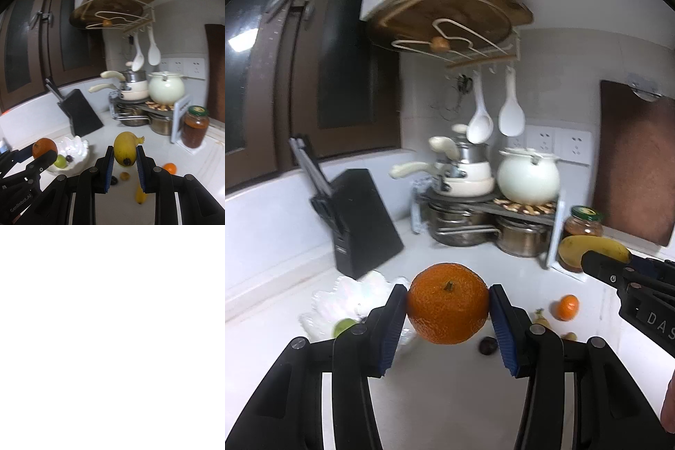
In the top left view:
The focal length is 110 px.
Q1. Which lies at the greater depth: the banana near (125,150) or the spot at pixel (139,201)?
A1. The spot at pixel (139,201) lies farther out.

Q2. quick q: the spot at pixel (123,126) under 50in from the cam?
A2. yes

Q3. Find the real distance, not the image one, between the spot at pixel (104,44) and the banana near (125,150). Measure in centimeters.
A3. Around 71.0cm.

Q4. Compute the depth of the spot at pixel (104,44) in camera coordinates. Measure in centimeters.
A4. Its depth is about 61.6cm.

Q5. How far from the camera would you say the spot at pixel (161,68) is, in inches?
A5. Its depth is about 19.5in.

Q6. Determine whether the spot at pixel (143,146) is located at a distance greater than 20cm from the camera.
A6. yes

